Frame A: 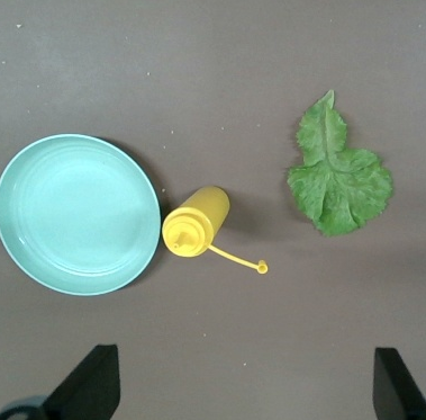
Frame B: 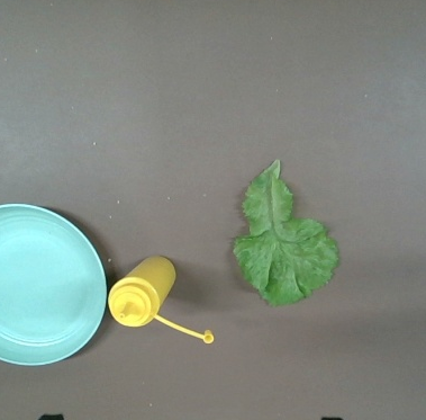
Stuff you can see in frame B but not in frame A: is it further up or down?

up

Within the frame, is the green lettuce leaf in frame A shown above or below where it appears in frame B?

above

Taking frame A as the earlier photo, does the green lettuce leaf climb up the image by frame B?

no

